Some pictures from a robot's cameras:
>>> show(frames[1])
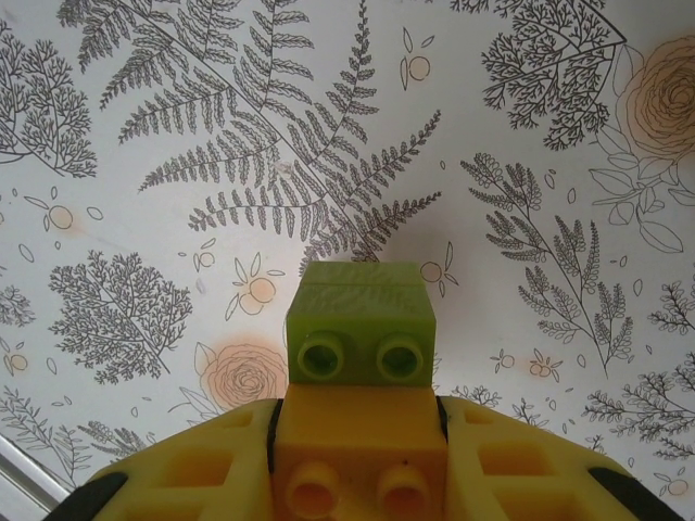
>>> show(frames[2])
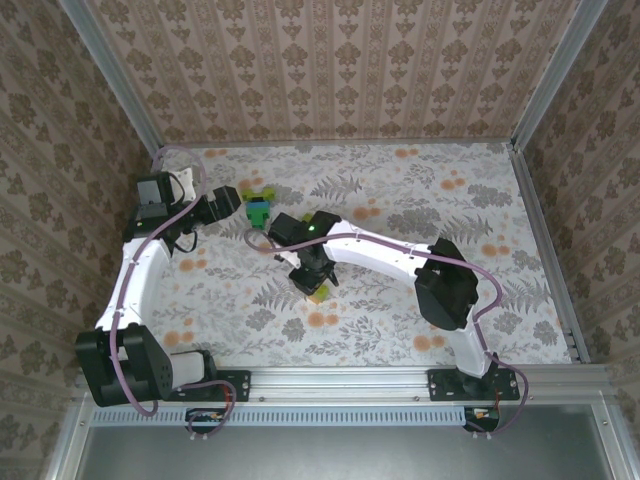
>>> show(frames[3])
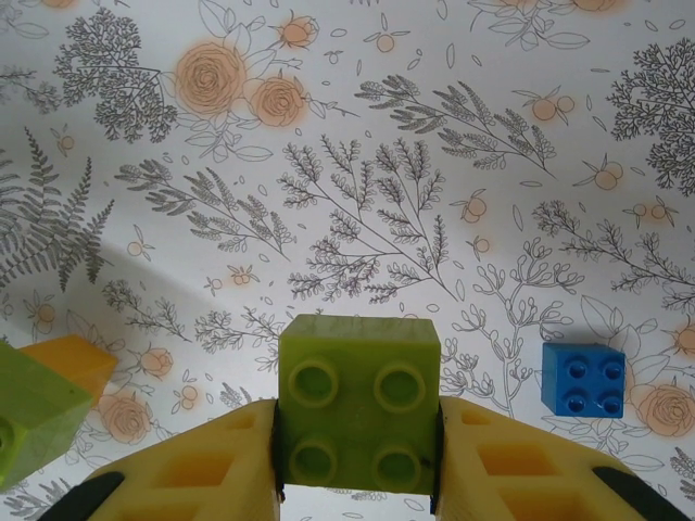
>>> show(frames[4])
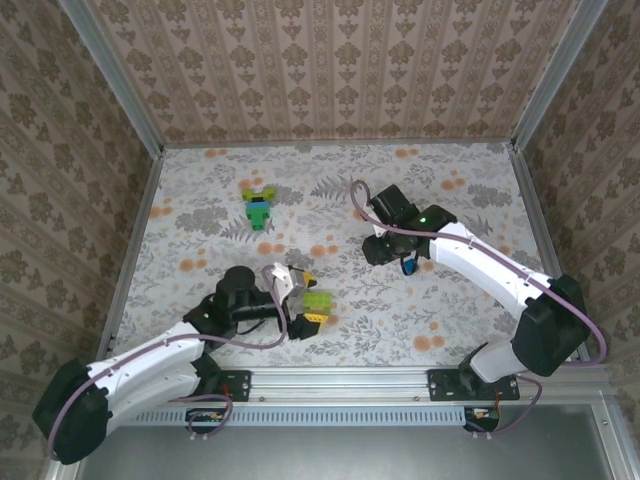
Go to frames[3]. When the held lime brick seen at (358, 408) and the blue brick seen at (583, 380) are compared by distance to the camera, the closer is the held lime brick.
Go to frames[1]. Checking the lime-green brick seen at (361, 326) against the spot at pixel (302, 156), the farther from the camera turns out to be the spot at pixel (302, 156).
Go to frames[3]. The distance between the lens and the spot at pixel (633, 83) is 8.4 in.
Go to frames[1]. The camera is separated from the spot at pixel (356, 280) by 4.4 in.
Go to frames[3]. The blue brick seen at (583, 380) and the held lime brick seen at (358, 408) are 6.4 in apart.
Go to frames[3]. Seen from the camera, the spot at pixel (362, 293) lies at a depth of 9.0 in.
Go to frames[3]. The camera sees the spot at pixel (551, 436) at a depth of 2.8 in.
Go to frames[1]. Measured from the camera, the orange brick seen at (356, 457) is 3.0 in away.
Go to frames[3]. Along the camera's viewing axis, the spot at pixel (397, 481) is 3.2 in out.
